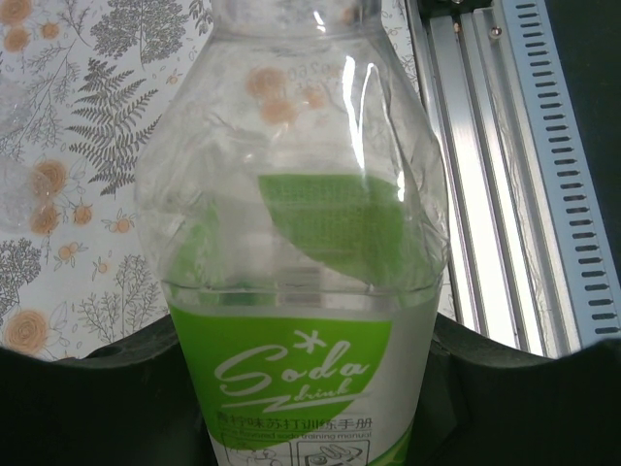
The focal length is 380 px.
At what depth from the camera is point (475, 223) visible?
32.8 cm

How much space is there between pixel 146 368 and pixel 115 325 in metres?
0.310

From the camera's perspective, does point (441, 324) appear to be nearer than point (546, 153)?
Yes

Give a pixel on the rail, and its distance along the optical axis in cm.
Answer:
(485, 193), 33.3 cm

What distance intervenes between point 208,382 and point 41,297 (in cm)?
35.4

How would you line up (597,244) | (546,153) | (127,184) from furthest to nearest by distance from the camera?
(127,184) > (546,153) > (597,244)

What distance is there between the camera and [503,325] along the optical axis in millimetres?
309

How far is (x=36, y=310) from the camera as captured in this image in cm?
34.4

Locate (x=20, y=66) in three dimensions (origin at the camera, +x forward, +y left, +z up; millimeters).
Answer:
(406, 308, 180)

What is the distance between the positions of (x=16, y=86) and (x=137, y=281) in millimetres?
260

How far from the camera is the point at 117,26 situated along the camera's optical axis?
40.7 cm

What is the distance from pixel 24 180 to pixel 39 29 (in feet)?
0.579

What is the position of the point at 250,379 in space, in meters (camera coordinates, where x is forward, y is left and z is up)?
(0.069, 0.010, -0.026)

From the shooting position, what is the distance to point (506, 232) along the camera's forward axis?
1.065 feet

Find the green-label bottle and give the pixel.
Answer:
(301, 292)

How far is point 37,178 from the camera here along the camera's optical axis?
37.4cm

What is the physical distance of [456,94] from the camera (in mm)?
356

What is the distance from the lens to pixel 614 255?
0.313 metres

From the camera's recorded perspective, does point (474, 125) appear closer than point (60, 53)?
Yes
